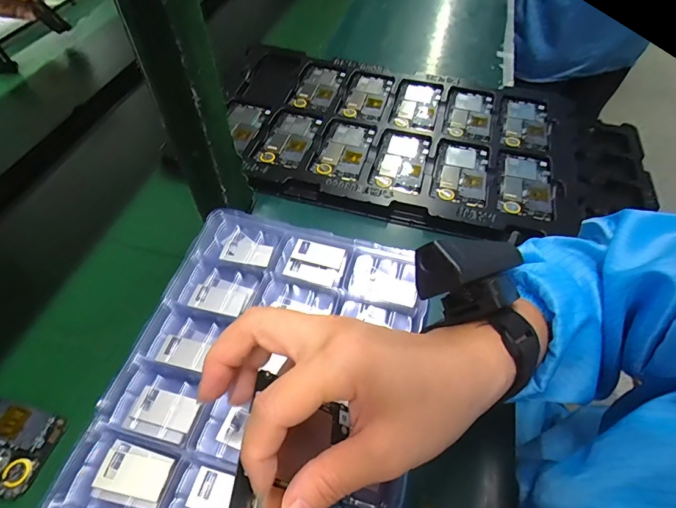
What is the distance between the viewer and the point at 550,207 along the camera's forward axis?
1.663 feet

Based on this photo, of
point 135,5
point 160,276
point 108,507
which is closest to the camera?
point 108,507

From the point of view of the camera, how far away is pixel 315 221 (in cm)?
52.0

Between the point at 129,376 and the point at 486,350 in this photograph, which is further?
the point at 129,376

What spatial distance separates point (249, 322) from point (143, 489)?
0.14 metres

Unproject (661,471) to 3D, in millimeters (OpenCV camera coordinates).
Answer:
(153, 103, 187)

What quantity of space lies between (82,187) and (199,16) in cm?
37.8

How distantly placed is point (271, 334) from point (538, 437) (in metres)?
0.33

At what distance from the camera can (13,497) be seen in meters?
0.33

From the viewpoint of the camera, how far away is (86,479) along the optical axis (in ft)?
0.81

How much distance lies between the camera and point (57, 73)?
2.666 ft

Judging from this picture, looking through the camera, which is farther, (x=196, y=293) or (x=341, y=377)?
(x=196, y=293)

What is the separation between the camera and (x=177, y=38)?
0.28m

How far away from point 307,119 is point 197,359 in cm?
43.2

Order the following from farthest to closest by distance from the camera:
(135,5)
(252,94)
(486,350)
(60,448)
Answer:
(252,94) > (60,448) > (135,5) > (486,350)

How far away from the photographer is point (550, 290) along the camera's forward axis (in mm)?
238

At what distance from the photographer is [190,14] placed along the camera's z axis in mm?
294

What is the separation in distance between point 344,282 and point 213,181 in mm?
169

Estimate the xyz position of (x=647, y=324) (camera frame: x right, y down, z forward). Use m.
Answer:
(0.186, 0.042, 0.239)

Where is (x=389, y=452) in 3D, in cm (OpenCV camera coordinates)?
(2.2, 8.3, 16.7)

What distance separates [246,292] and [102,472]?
5.85 inches

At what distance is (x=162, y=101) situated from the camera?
1.075 feet
